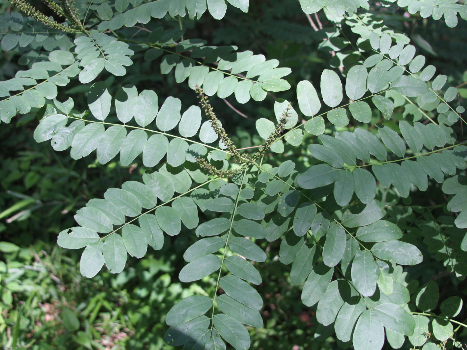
**Quick one: depth of the thin green stem located at x=149, y=131? [millimeters] Number only.**
393

**Quick one: depth of the green leaflet located at x=397, y=252? [millimeters] Number only.**
327

**Quick one: depth of the point at x=2, y=109? [millimeters] Number only.**
353

**Quick one: depth of the point at x=353, y=220? [millimeters] Number only.**
338

**Quick one: depth of the point at x=201, y=66? [millimeters] Number only.**
429

**Quick one: depth of the point at x=86, y=235? [millimeters] Number only.**
341

**Any idea how far the point at x=201, y=66 is from the thin green stem located at x=149, y=131? [millimeters] Number only.**
89

